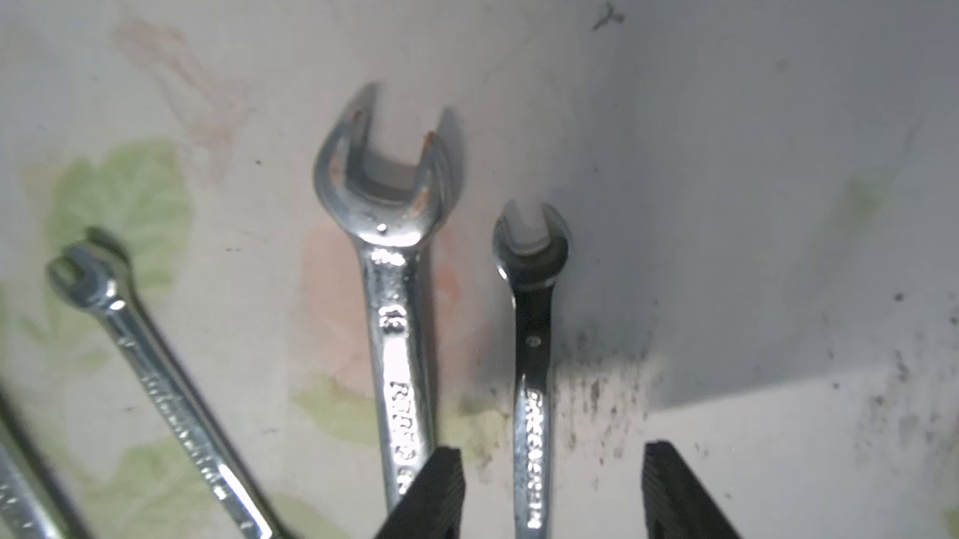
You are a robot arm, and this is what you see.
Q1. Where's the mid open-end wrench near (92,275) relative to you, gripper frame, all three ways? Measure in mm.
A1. 100 mm left, 34 mm up and 16 mm forward, gripper frame.

